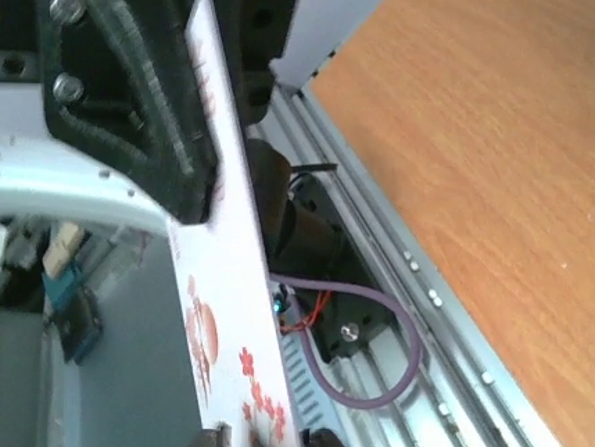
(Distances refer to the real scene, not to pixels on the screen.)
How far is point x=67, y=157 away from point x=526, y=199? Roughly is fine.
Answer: 33 cm
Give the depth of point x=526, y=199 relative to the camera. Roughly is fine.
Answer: 39 cm
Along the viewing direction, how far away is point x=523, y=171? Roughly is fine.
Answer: 40 cm
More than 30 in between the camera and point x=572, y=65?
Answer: No
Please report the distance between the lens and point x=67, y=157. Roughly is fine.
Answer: 41 cm
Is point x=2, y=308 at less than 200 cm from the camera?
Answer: Yes
